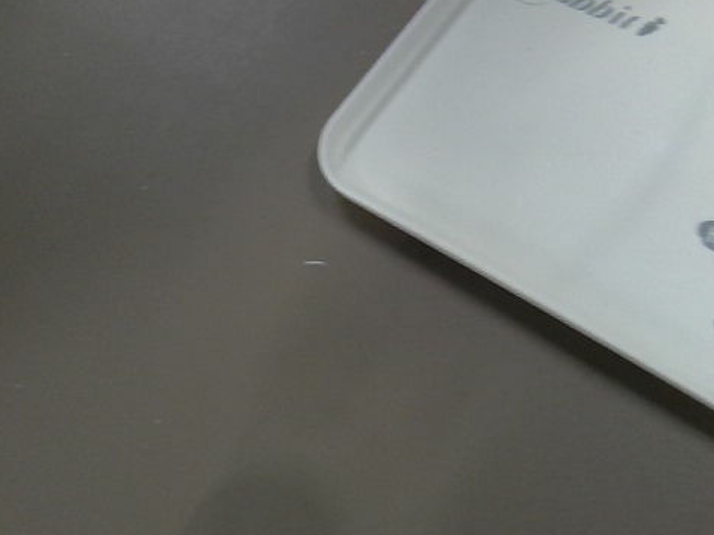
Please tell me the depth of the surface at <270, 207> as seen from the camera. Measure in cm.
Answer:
37.8 centimetres
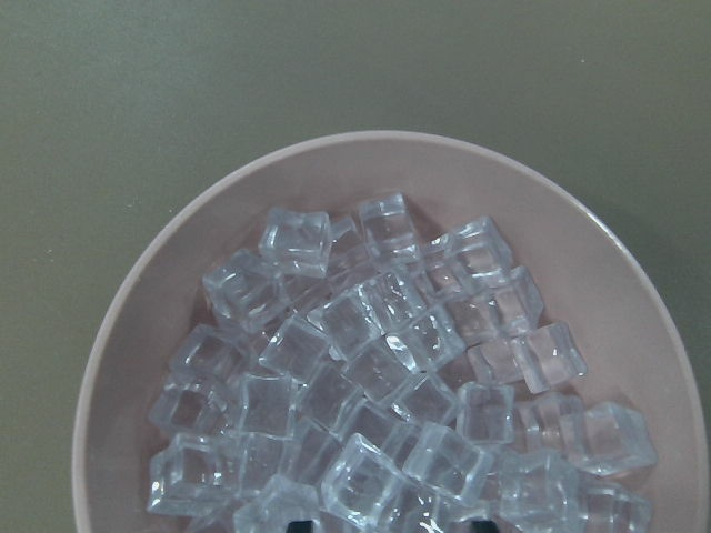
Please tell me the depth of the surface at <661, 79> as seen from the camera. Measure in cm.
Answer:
34.8 centimetres
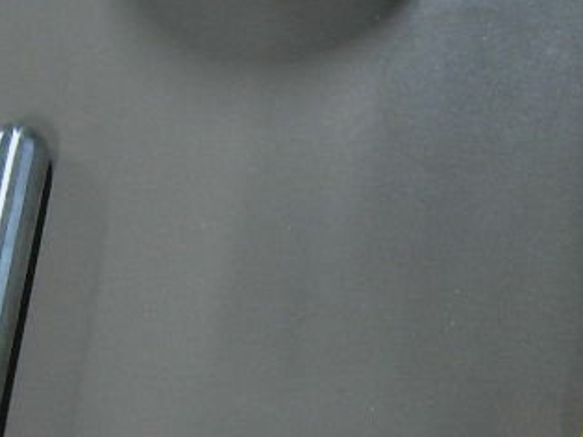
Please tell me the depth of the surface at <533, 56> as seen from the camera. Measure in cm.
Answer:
33.7 centimetres
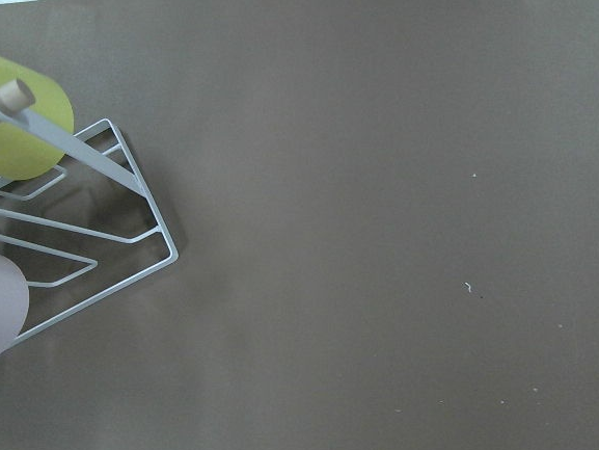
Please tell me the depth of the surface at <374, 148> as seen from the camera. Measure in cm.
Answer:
38.6 centimetres
